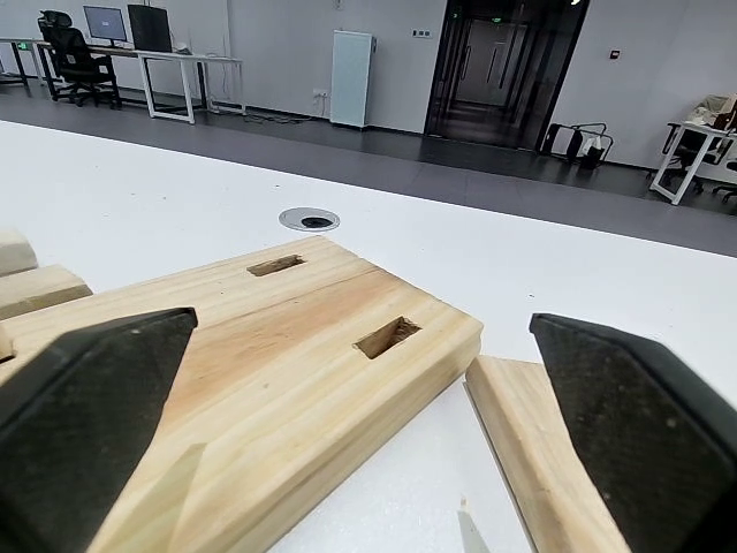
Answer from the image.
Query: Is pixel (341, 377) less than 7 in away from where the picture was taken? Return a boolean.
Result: True
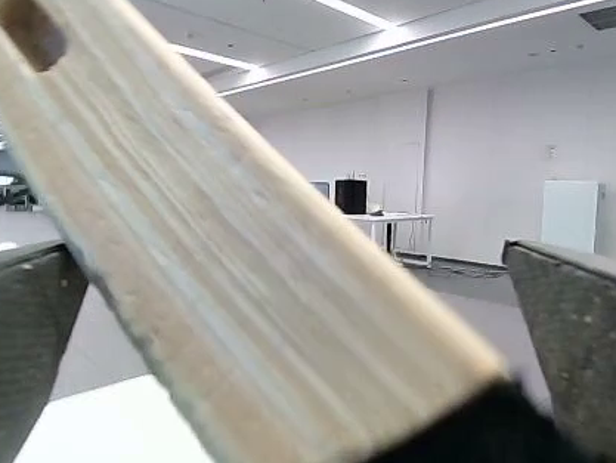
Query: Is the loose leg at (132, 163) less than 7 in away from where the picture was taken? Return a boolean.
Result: True
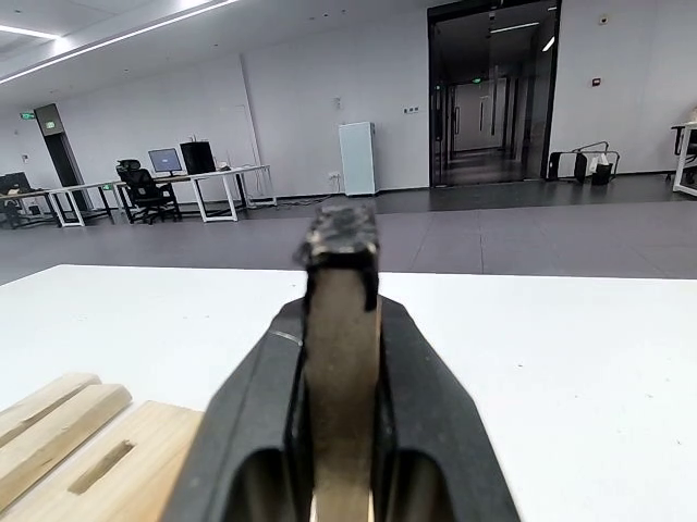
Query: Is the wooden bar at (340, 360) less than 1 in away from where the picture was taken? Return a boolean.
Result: False
